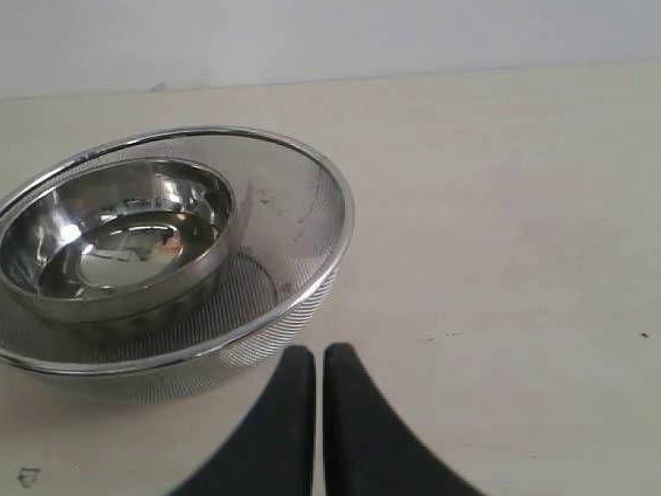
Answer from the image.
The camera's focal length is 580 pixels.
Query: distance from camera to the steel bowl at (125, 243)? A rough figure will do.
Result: 37 cm.
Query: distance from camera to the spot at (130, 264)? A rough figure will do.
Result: 36 cm.
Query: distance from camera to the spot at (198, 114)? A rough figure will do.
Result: 62 cm.
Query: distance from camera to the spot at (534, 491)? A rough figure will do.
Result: 27 cm.
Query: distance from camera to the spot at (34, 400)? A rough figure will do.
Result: 33 cm.
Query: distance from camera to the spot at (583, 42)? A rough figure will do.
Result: 63 cm.
